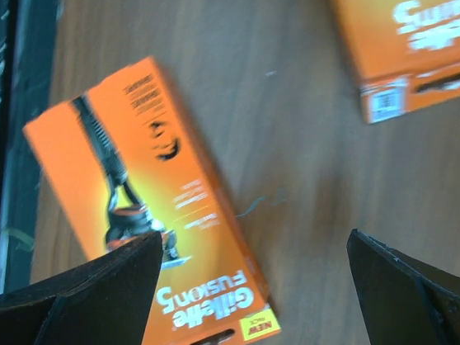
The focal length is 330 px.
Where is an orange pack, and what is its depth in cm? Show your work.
Location: (127, 167)
Opposite edges: (87, 257), (222, 189)
Apparent size = √((222 − 87)² + (257 − 189)²) = 151 px
True size ≈ 10.2 cm
Depth = focal length × true size ÷ apparent size = 330 × 10.2 ÷ 151 = 22.3 cm
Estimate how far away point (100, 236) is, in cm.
21.7
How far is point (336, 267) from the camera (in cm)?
22.9
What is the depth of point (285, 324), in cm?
23.7
